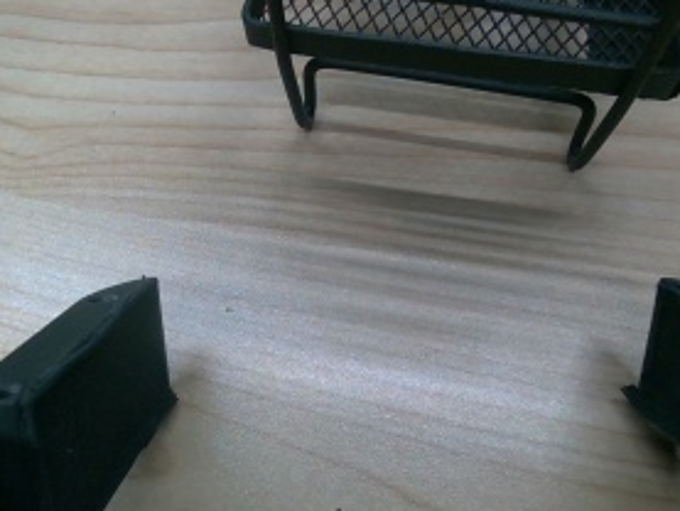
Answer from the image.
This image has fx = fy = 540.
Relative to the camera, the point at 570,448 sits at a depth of 9 cm.
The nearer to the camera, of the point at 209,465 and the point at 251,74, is the point at 209,465.
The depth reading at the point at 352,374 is 10 cm.
